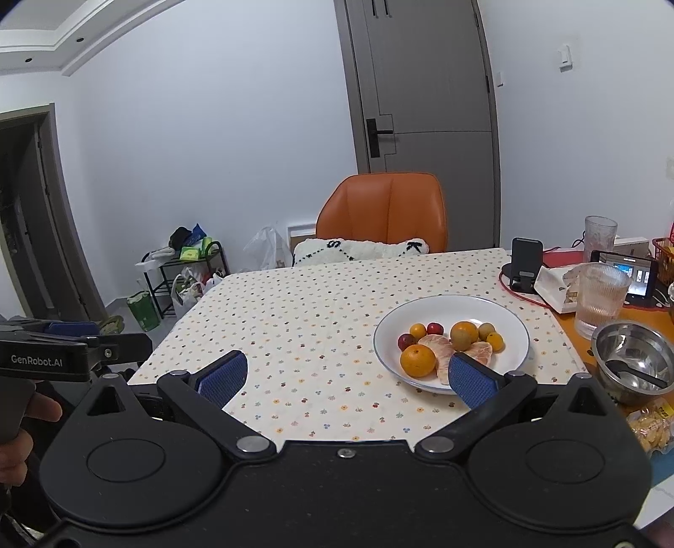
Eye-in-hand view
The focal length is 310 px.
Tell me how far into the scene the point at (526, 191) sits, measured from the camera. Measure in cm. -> 141cm
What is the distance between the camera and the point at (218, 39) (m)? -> 1.50m
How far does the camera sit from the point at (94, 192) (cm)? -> 197cm
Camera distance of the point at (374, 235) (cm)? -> 108cm
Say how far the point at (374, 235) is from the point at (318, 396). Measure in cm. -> 78cm
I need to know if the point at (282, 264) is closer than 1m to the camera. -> no
